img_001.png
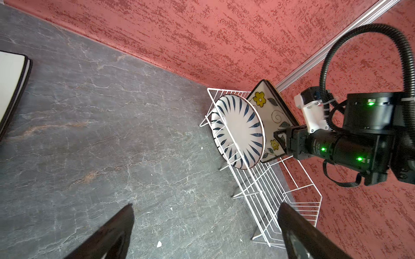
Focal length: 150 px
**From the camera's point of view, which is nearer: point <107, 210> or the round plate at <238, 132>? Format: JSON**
{"answer": "point <107, 210>"}

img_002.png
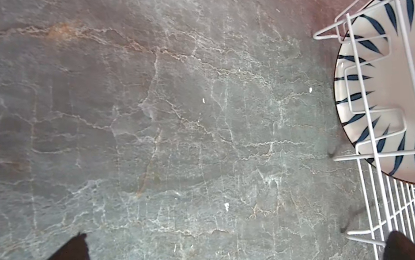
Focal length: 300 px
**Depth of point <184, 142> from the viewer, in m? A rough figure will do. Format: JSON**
{"answer_m": 0.23}

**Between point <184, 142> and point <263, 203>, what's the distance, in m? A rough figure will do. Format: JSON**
{"answer_m": 0.10}

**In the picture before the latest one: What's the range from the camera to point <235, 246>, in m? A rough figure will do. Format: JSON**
{"answer_m": 0.36}

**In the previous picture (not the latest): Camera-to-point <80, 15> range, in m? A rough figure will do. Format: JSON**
{"answer_m": 0.37}

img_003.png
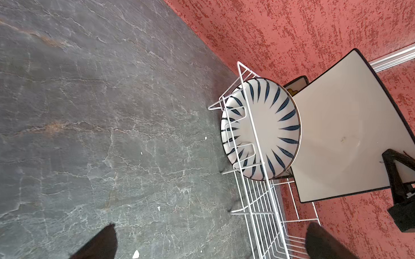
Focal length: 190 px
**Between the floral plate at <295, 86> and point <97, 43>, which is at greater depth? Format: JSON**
{"answer": "floral plate at <295, 86>"}

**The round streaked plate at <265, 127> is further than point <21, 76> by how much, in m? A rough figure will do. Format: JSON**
{"answer_m": 0.19}

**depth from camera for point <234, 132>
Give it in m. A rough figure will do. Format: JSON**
{"answer_m": 0.46}

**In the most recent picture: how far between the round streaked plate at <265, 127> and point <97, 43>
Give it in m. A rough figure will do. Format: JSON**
{"answer_m": 0.32}

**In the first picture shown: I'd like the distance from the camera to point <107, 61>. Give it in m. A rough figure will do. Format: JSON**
{"answer_m": 0.39}

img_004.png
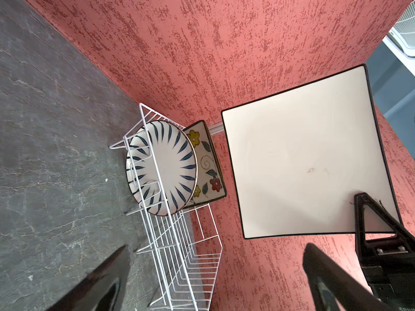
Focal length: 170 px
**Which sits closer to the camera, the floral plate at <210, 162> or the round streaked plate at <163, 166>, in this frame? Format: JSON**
{"answer": "round streaked plate"}

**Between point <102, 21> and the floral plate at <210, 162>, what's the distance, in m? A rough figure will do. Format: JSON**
{"answer_m": 0.39}

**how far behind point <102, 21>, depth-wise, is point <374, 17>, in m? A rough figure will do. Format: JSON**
{"answer_m": 0.13}

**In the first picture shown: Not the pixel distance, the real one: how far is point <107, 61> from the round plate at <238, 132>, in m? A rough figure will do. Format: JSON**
{"answer_m": 0.40}

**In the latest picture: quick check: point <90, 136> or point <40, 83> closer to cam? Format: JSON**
{"answer": "point <40, 83>"}

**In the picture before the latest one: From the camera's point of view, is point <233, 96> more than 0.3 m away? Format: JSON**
{"answer": true}

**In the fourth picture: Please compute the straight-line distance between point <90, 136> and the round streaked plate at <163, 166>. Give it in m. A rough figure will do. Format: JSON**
{"answer_m": 0.16}

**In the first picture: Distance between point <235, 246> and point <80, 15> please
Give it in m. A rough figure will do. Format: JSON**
{"answer_m": 0.67}

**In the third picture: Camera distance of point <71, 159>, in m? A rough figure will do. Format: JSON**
{"answer_m": 0.22}

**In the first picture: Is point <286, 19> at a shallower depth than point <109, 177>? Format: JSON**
{"answer": false}

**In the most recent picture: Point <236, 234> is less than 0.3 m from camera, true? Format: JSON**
{"answer": false}

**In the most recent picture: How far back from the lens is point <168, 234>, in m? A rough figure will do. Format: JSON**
{"answer_m": 0.54}

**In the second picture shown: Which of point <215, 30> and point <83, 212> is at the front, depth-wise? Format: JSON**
{"answer": "point <83, 212>"}

